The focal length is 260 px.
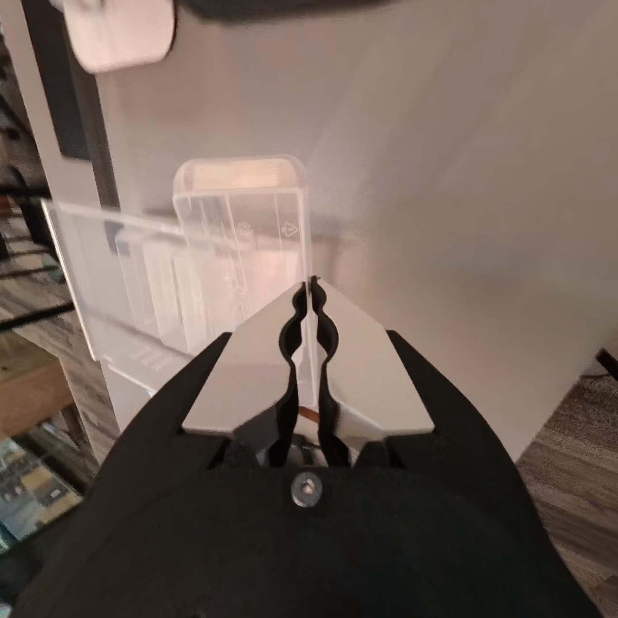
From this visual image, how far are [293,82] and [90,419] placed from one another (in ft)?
12.206

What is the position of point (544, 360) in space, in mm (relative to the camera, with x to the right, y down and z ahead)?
(203, 44, 223)

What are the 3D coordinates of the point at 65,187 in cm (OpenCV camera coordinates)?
(-39.8, -19.9, 42.4)

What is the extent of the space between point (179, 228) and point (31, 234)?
2203mm

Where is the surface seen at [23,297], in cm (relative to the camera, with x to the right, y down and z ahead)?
(-262.8, -10.5, 238.3)

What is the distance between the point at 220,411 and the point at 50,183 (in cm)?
60.5

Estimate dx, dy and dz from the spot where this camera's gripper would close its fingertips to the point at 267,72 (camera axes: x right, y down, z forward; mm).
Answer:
(-37, -199, 83)

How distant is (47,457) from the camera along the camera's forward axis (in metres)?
3.849

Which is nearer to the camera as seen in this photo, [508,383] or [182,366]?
[508,383]

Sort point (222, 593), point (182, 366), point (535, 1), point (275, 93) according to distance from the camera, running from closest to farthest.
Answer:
point (222, 593)
point (535, 1)
point (275, 93)
point (182, 366)

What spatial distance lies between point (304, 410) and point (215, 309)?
0.809ft

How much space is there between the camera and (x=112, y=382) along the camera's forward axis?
0.611 m

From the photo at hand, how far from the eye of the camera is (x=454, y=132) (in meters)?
0.195

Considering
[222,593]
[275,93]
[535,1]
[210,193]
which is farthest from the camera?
[275,93]

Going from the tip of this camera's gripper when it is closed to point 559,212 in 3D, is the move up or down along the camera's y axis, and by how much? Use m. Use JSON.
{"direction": "up", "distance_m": 0.054}

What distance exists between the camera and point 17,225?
1931 mm

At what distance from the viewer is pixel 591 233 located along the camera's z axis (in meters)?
0.183

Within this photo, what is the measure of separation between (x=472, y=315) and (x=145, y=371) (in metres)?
0.402

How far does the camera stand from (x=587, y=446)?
84.9 centimetres

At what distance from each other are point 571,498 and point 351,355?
55.76 inches

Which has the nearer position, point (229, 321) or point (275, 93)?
point (229, 321)

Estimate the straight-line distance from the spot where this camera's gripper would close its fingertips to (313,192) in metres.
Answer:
0.145

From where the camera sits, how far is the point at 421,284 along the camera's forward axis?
244 mm

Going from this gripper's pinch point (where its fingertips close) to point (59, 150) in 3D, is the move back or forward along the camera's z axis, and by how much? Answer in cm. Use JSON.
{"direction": "forward", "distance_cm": 24.6}

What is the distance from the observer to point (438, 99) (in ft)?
0.631

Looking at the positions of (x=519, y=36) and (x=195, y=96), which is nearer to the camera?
(x=519, y=36)

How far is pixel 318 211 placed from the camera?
10.27 inches
